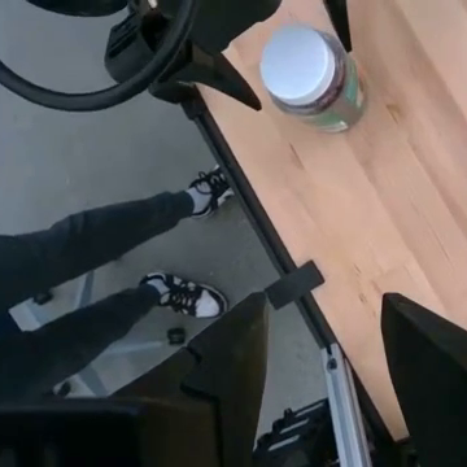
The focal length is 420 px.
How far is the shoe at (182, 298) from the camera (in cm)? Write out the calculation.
True size: about 10.5 cm
Edge pixels: (179, 311), (189, 280)
Size in the image = sqrt((189 - 179)^2 + (311 - 280)^2) = 33 px
Distance from the camera = focal length * true size / size in the image = 420 * 10.5 / 33 = 133.6 cm
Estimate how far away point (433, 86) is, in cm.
35.9
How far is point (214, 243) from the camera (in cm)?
139.2
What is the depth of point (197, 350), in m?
0.07
